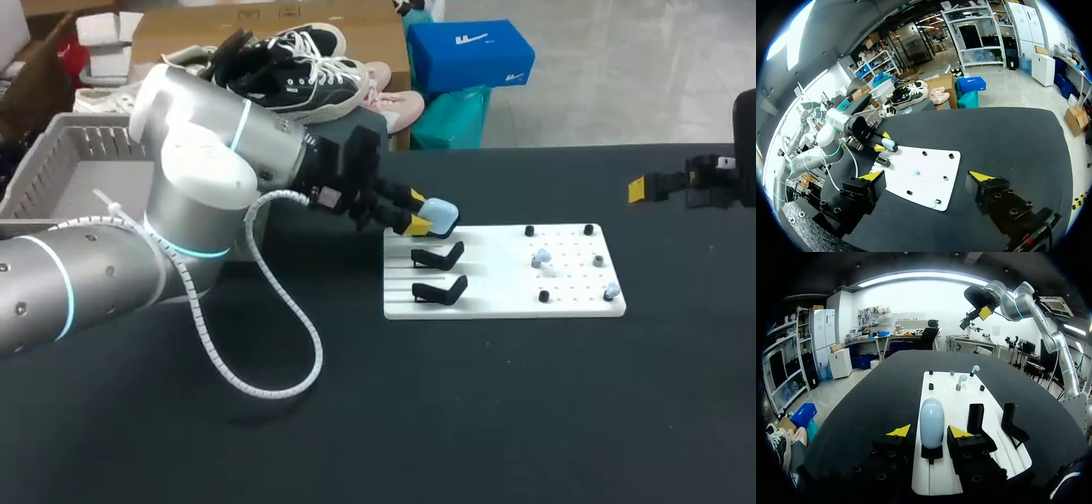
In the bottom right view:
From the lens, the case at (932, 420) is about 9.3cm away.
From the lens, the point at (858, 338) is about 231.8cm away.
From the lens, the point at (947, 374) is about 31.6cm away.
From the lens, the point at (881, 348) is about 273.9cm away.
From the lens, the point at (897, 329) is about 262.9cm away.
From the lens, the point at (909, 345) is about 216.9cm away.
